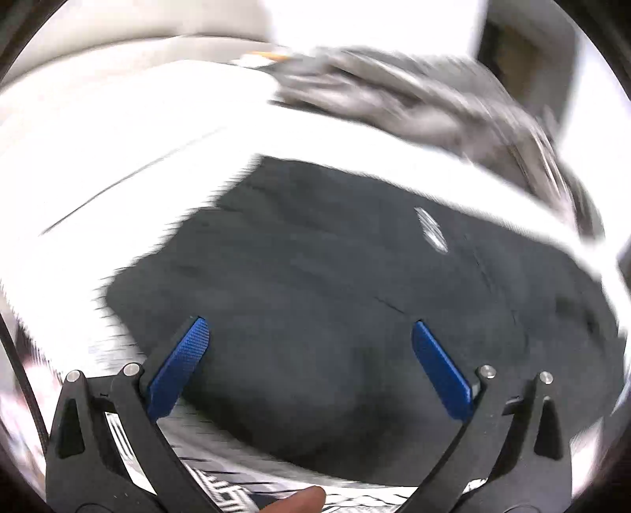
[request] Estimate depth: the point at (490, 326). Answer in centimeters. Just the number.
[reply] 20.2
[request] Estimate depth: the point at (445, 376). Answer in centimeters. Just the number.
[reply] 7.4
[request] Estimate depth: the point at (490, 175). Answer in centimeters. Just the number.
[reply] 65.0
